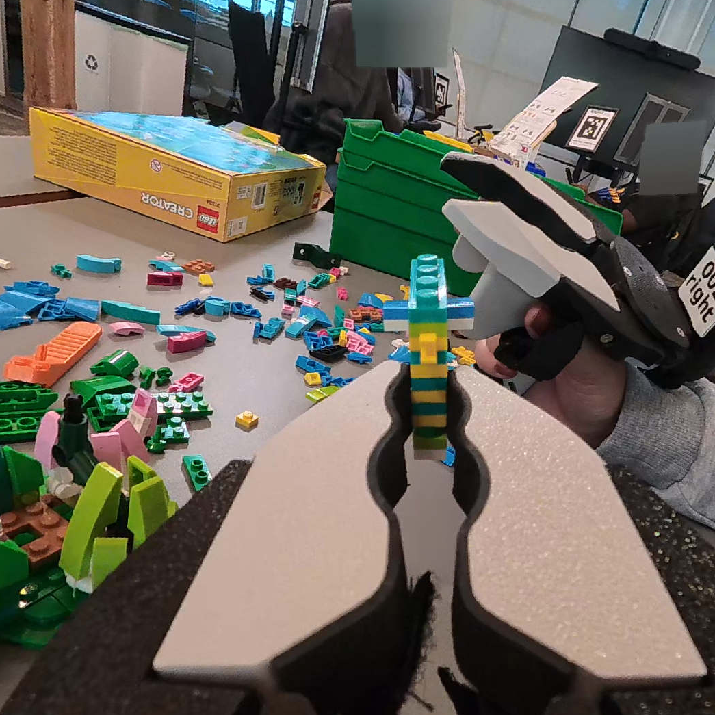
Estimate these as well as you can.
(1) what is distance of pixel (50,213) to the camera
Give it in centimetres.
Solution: Around 49.8 centimetres
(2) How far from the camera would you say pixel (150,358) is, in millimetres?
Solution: Around 323 millimetres
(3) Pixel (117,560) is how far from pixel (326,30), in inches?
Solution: Around 75.9 inches
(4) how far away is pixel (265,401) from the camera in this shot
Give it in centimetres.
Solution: Around 31.0 centimetres
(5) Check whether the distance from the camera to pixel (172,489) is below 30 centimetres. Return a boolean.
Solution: True
